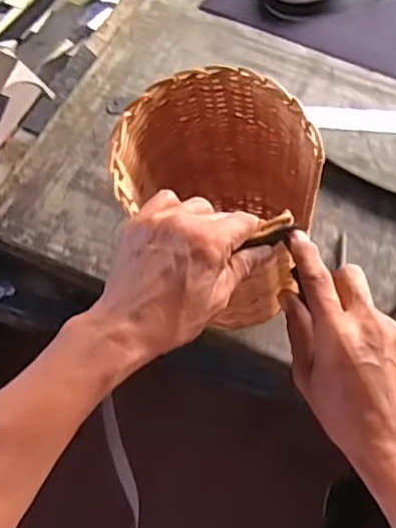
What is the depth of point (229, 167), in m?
0.440
